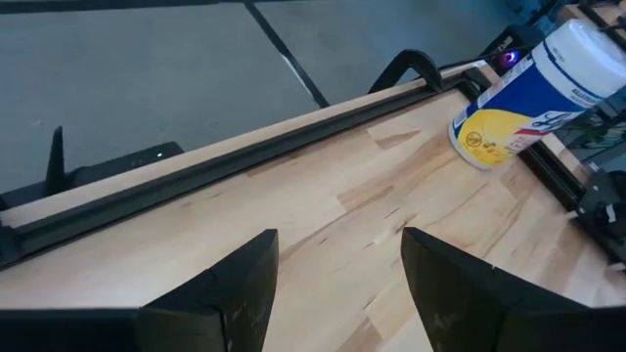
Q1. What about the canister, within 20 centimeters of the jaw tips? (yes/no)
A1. no

